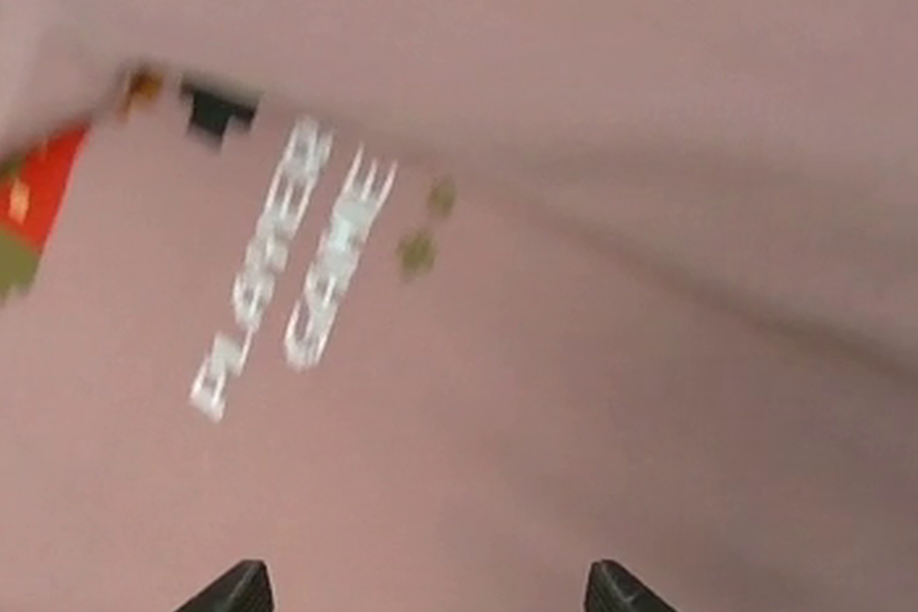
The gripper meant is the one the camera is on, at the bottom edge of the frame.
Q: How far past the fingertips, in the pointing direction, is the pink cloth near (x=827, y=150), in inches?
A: 4
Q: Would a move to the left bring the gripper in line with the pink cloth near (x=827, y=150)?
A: no
